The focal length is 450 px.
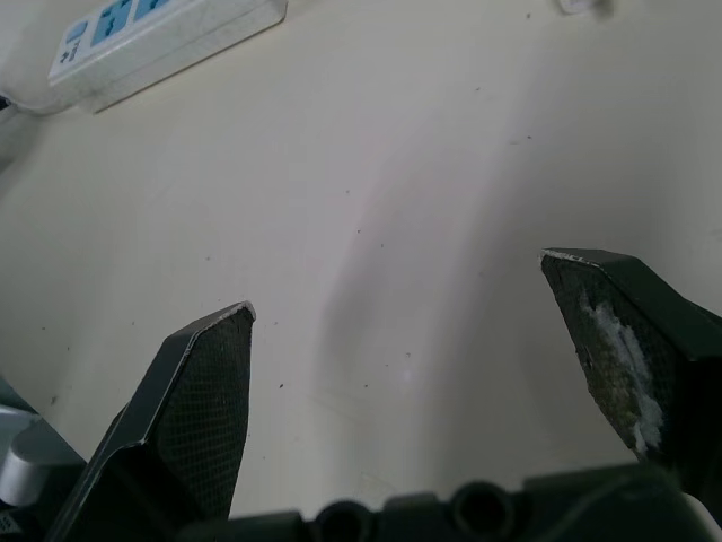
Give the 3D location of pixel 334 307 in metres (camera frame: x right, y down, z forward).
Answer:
(-0.007, 0.012, 0.152)

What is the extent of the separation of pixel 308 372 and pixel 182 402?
0.267 feet

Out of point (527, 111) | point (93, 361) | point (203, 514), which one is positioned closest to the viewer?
point (203, 514)

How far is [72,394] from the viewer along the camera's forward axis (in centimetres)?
20.3

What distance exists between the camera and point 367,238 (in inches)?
6.12

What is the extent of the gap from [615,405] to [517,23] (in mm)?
138

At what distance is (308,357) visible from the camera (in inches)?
5.86

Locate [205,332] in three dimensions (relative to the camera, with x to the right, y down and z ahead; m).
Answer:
(-0.026, 0.011, 0.079)

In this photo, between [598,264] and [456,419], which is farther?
[456,419]

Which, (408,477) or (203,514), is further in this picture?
(408,477)

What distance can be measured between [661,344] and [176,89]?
26.5 cm

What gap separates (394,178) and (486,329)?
0.064 metres

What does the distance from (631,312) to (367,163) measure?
4.60 inches

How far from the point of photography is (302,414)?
0.465ft

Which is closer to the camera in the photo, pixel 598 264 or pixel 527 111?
pixel 598 264

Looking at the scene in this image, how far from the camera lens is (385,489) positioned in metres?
0.122

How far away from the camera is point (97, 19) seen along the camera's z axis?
0.268 metres

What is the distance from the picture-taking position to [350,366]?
0.462 ft

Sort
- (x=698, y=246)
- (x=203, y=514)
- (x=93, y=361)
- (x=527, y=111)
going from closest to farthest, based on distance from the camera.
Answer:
(x=203, y=514)
(x=698, y=246)
(x=527, y=111)
(x=93, y=361)

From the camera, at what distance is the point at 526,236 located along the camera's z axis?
0.425ft

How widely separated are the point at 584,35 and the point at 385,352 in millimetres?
121

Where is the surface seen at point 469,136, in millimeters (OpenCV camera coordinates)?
(39, -46, 151)

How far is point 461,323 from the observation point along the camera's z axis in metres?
0.129
